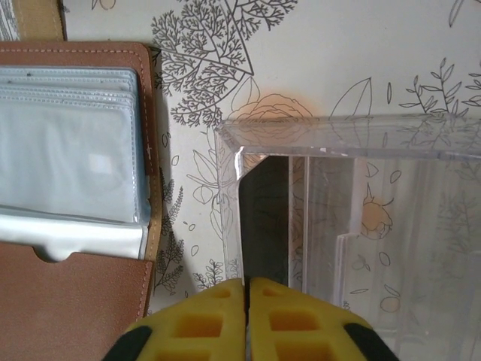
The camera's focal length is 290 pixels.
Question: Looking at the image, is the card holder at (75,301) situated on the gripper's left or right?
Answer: left

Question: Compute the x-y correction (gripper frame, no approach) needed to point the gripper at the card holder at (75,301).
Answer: left: 0.081 m, down: 0.040 m

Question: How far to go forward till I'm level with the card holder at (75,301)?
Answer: 0.033 m

